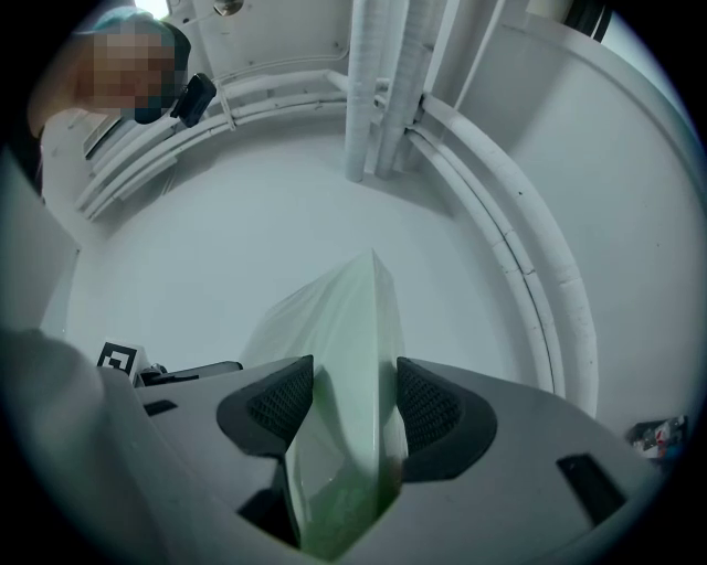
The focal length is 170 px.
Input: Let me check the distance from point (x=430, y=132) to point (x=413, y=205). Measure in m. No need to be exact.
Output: 0.39
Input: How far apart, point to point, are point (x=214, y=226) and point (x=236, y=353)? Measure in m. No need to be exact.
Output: 0.69
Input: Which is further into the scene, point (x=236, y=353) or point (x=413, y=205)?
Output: point (x=413, y=205)
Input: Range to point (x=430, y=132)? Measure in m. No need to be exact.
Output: 0.59
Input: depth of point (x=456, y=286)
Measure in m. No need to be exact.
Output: 0.75
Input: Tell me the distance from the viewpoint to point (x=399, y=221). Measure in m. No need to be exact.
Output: 0.84
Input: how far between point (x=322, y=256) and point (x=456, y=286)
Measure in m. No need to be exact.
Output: 0.67
